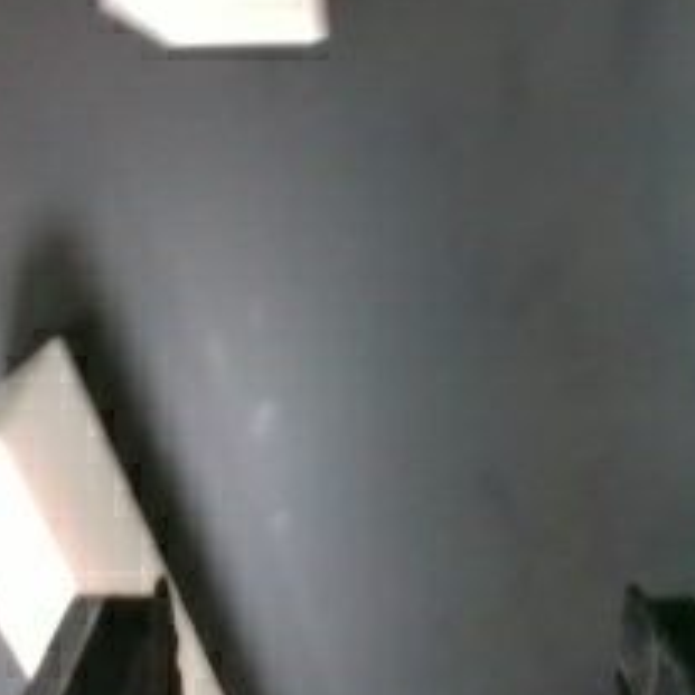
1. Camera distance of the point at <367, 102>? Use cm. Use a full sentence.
From the look of it, the point at <367, 102> is 13 cm from the camera.
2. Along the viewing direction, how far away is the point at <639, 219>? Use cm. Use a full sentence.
From the look of it, the point at <639, 219> is 14 cm from the camera.
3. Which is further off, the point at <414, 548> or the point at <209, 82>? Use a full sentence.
Of the point at <414, 548> and the point at <209, 82>, the more distant from the viewpoint is the point at <414, 548>.
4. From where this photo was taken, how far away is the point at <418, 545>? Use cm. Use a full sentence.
The image puts the point at <418, 545> at a depth of 17 cm.
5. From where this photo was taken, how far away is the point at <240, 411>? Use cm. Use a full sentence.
From where the picture was taken, the point at <240, 411> is about 16 cm away.
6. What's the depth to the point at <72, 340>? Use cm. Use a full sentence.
The image puts the point at <72, 340> at a depth of 15 cm.
